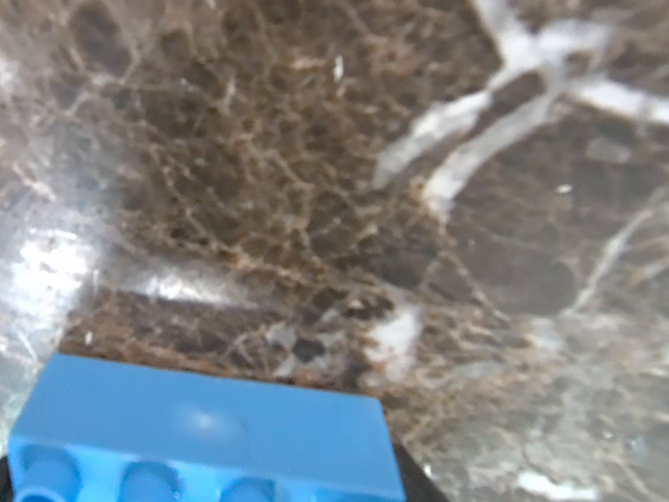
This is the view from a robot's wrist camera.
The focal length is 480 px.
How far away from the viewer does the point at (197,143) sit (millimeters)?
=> 74 millimeters, roughly.
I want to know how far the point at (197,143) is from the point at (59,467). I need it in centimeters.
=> About 5.4 centimeters, straight-line.
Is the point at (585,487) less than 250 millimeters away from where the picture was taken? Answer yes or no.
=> yes
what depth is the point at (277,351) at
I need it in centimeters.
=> Depth: 9.5 centimeters.
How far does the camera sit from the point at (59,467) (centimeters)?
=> I'd say 7.2 centimeters.
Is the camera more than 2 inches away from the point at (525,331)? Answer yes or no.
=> yes
